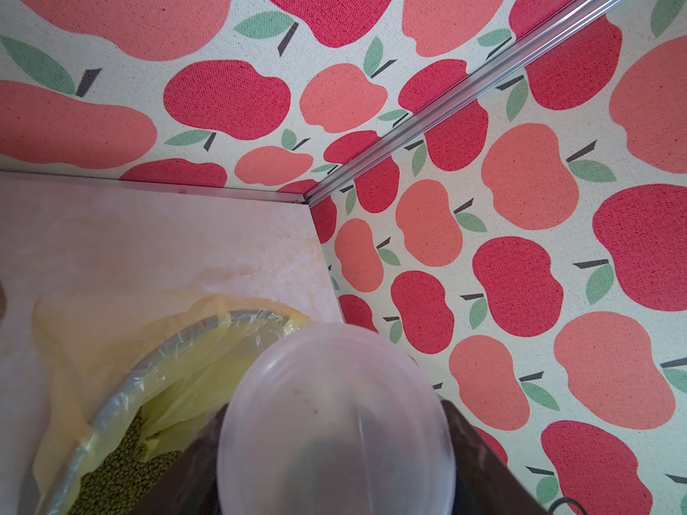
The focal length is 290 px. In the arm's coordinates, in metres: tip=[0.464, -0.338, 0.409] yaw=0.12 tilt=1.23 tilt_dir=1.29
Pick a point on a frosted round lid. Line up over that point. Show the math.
Frosted round lid: pixel (334, 442)
Where the gripper would land: (336, 415)
Gap right in the image ~ -0.012 m
Gap up in the image ~ -0.009 m
Image right, in the arm's axes = (cos(yaw), sin(yaw)) = (cos(0.12), sin(0.12)) = (0.993, 0.120)
Image up, in the arm's axes = (-sin(yaw), cos(yaw)) = (-0.120, 0.993)
Move = gap right * image right + gap up * image up = -0.012 * (0.993, 0.120) + (-0.009) * (-0.120, 0.993) = (-0.011, -0.010) m
New position = tip + move = (0.464, -0.338) + (-0.011, -0.010) = (0.453, -0.348) m
Distance to move = sqrt((-0.011)**2 + (-0.010)**2) = 0.015 m
Lined up before the move (within 0.02 m)? 0.015 < 0.02, so yes
